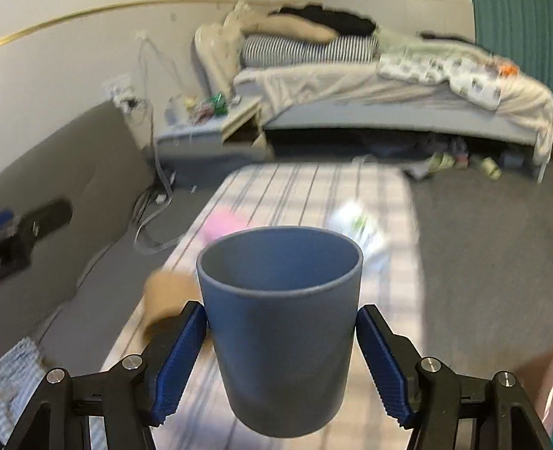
In this image, is point (84, 310) over 30 centimetres away from the camera?
yes
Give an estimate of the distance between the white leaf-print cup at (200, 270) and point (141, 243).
not visible
